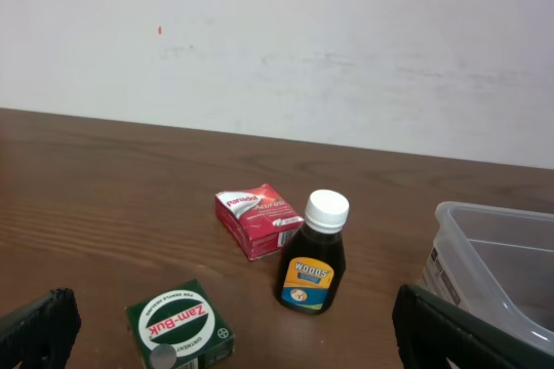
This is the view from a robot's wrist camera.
### Robot, how far forward along the gripper's pointing direction is the red-and-white packet at pixel [261, 219] from your fingertips in centimetres? Reply in plain English.
The red-and-white packet at pixel [261, 219] is 22.2 centimetres ahead.

### Tell me the up/down offset of the green box at pixel [174, 319] relative to the end effector's line of sight in the wrist image. Measure in centimetres. Reply in plain English.
Approximately 12.6 centimetres down.

### How far left or right should I steer the arm to line up with the green box at pixel [174, 319] in centimetres? Reply in plain English.
3.9 centimetres to the left to line up with the green box at pixel [174, 319].

### Sideways adjustment for the container at pixel [484, 275] in centimetres? Reply in plain English.
Something like 16.1 centimetres to the right.

### Where is the red-and-white packet at pixel [261, 219] left-right relative to the gripper fingers, and how far in centimetres? Reply in plain English.
3.4 centimetres to the right, roughly.

